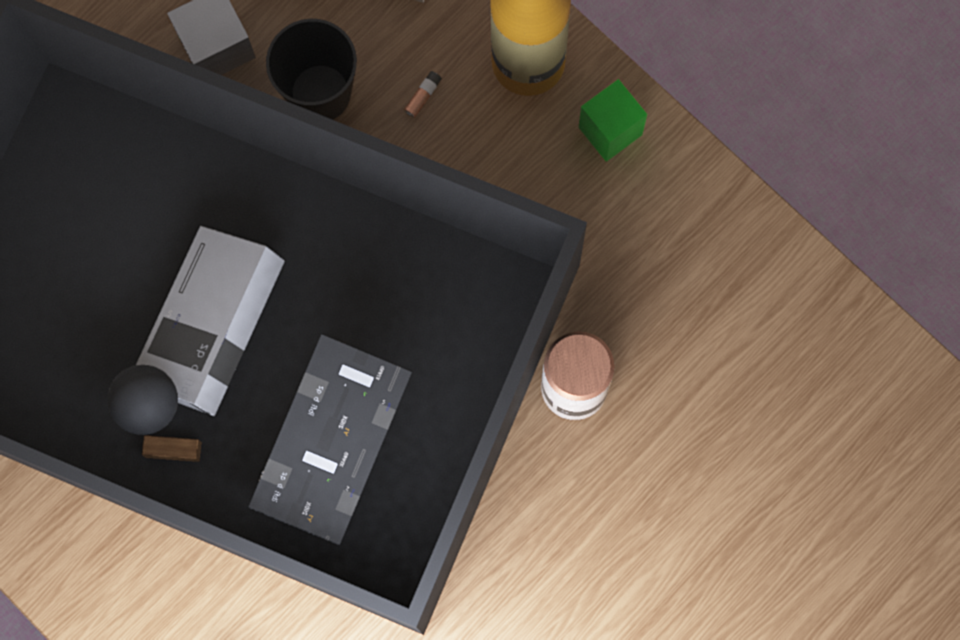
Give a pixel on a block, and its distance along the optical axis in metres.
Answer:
(171, 448), 1.856 metres

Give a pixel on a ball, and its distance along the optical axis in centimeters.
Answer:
(142, 399), 177.6 centimeters

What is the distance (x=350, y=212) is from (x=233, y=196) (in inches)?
4.75

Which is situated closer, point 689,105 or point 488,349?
point 488,349

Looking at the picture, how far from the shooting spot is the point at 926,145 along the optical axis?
2.765 m

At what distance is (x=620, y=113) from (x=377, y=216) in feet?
0.876

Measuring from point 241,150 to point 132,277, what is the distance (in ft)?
0.560

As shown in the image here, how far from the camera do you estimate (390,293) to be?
1908 millimetres

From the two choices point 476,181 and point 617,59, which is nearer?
point 476,181

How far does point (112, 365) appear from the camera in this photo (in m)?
1.896

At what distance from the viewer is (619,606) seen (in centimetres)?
184.4

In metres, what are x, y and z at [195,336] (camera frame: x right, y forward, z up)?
(-0.277, 1.845, -0.016)

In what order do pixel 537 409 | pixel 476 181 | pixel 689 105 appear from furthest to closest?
1. pixel 689 105
2. pixel 537 409
3. pixel 476 181

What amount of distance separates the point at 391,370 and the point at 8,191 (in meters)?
0.467

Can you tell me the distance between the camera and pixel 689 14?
2811 mm

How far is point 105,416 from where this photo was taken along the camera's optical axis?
74.24 inches

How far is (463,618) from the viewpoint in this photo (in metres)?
1.844

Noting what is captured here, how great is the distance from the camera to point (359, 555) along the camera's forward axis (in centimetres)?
185.4

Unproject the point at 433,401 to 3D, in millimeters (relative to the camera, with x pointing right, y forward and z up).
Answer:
(-46, 1885, -81)
